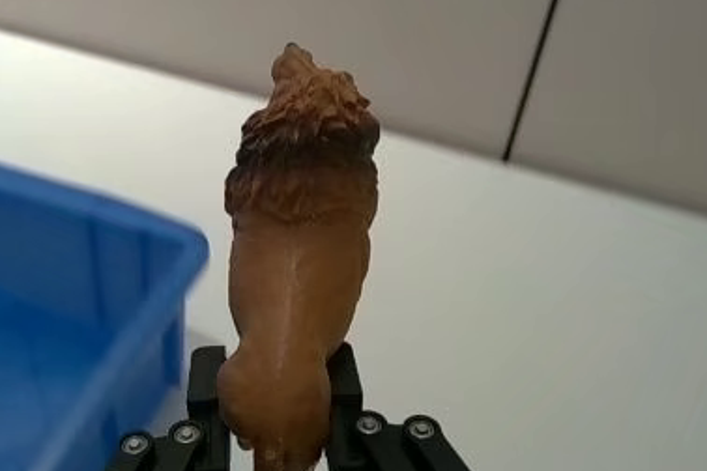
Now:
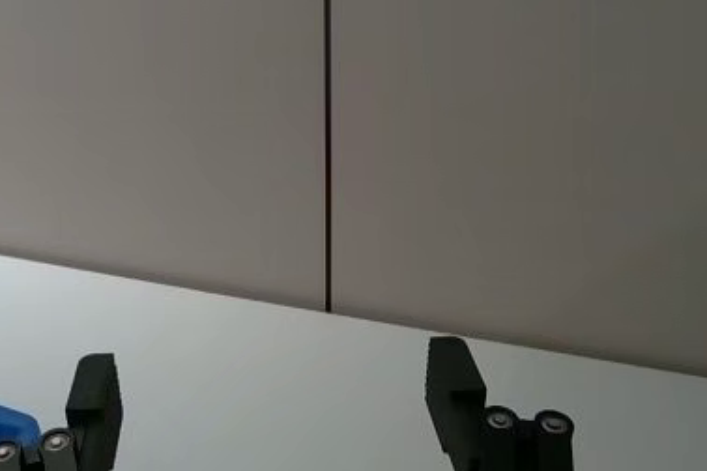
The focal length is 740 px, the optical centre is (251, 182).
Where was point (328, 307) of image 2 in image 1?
[507, 153]
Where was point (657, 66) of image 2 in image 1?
out of view
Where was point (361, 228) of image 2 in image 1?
[586, 60]
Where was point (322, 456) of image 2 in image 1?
[536, 332]
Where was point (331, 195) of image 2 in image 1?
[559, 9]
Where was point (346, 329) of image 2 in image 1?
[536, 187]
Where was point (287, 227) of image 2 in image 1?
[481, 48]
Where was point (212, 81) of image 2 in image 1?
out of view
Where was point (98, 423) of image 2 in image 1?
on the gripper
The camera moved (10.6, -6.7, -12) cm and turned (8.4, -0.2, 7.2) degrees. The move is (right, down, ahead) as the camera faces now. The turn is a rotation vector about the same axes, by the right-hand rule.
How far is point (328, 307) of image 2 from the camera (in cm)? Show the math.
Match in image 1: (507, 153)
Lens distortion: small
Corrected for the turn = (507, 153) rotated by (-8.4, 0.2, -7.2) degrees = (512, 229)
Shift in x = 512 - 328 = 184 px
Pixels from centre = 512 - 251 = 261 px
Depth = (focal length × move right - pixels from centre × move ahead) / shift = (740 × 10.6 - 261 × (-12)) / 184 = (7844 - (-3132)) / 184 = 10976 / 184 = 59.7 cm
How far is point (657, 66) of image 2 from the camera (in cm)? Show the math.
Match in image 1: out of view, so can't triangulate
Depth by eye ≈ 42.8 cm
